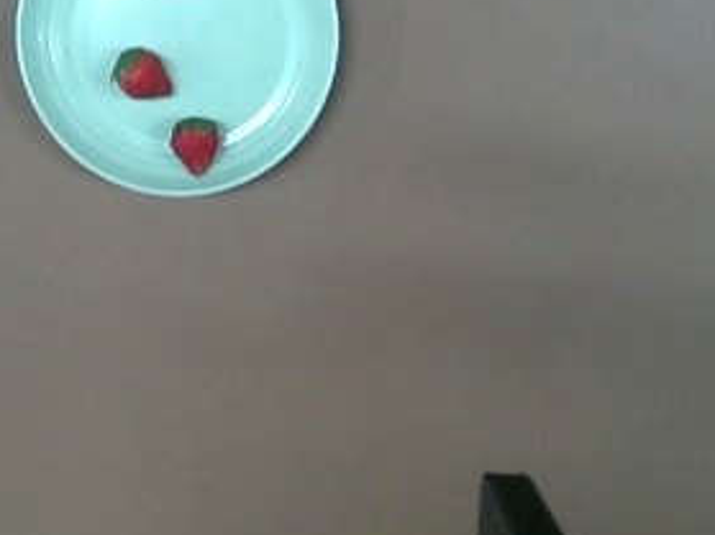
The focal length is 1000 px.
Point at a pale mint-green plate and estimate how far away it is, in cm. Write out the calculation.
Position in the image: (247, 34)
Edges: (17, 51), (336, 16)
Span in pixels = sqrt((336 - 17)^2 + (51 - 16)^2) = 321 px
Real span: about 19.7 cm
Distance = focal length * real span / span in pixels = 1000 * 19.7 / 321 = 61.4 cm
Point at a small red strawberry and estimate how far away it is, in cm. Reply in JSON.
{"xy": [196, 142], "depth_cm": 61.7}
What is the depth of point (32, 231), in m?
0.655
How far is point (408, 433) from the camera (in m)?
0.675
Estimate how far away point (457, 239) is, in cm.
65.2
